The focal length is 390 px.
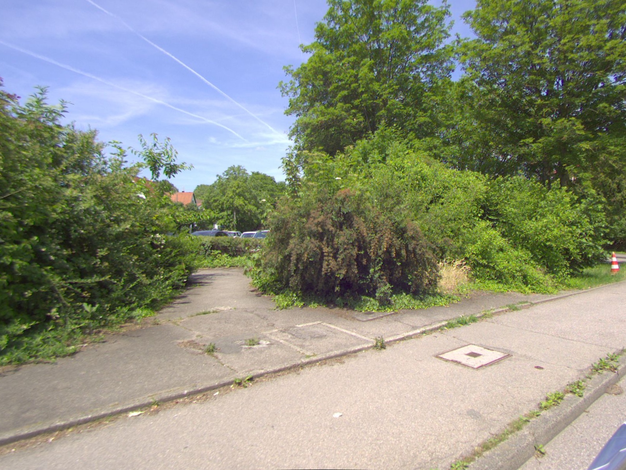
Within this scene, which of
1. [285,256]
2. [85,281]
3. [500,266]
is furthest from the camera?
[500,266]

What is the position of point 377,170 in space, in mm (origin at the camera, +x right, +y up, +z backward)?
(1915, 1816, -11342)

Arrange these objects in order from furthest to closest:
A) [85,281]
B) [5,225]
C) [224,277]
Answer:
[224,277] → [85,281] → [5,225]

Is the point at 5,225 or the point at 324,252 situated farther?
the point at 324,252

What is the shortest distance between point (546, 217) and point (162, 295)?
9.32 m

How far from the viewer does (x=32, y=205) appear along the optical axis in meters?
5.14

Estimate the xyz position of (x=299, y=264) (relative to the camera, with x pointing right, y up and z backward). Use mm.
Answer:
(-205, -437, -5951)

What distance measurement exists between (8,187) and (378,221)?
519 cm

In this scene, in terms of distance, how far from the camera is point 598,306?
22.9 ft

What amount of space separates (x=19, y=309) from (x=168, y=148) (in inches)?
268

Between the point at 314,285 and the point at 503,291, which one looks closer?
the point at 314,285

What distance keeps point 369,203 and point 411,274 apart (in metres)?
1.52

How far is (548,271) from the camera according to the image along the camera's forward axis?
9852 millimetres

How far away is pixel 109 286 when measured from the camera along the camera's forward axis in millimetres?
5838

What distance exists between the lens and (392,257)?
6.66m

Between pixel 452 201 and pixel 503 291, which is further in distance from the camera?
pixel 452 201

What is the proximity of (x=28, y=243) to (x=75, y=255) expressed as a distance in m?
0.72

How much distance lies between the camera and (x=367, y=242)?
6211mm

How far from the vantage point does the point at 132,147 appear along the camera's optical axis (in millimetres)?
10365

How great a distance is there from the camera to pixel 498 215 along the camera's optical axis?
11805 millimetres

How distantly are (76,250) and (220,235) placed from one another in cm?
1030

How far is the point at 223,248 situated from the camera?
15.9m

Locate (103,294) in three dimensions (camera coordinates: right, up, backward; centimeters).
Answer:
(-331, -90, -626)
